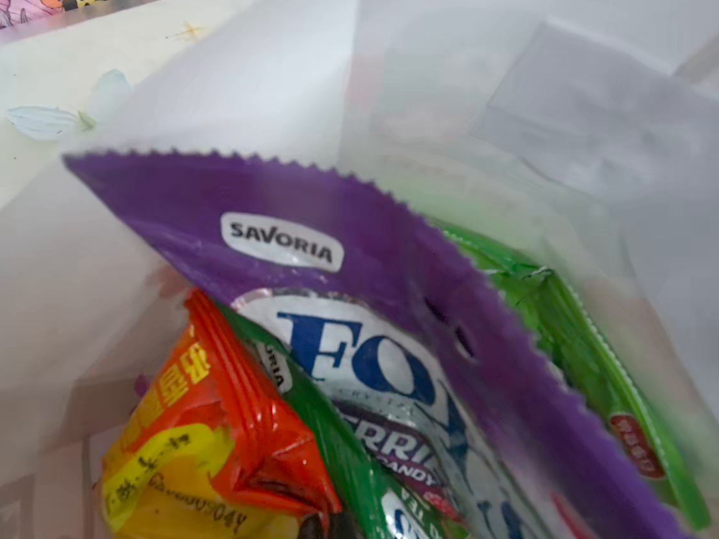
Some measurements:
What's the depth of pixel [599, 41] in this frame? A rough figure will do.
0.09 meters.
What distance is pixel [609, 8] from the camera at? A rough figure will do.
0.08 meters.
Could you estimate how far pixel [598, 65] is from the camera? A rough figure will do.
0.09 meters.
I want to know how far the red-yellow packet near [194, 459] is from the camera. A rough figure will do.
0.10 meters.
How far back from the lens is pixel [634, 186]? A rough figure will do.
0.11 meters.
